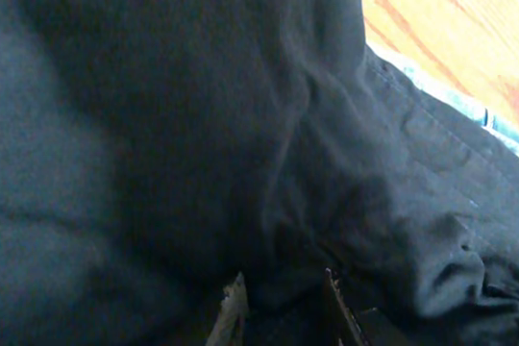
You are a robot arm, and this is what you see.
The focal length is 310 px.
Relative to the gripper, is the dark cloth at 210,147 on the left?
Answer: Yes.
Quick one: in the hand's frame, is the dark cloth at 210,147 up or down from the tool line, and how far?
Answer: It's 3.2 cm up in the gripper's frame.
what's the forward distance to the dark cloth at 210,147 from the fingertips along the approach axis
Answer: It's 3.2 cm.
